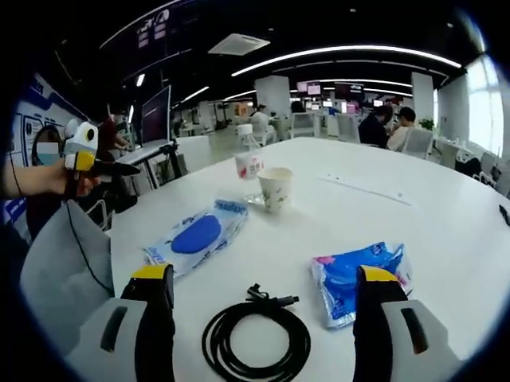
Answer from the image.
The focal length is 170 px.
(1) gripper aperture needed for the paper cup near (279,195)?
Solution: 0.053 m.
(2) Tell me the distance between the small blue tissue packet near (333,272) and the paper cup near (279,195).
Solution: 0.178 m.
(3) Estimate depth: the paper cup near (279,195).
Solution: 0.316 m.
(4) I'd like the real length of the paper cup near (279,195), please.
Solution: 0.092 m.
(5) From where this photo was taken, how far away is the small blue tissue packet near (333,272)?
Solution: 0.172 m.
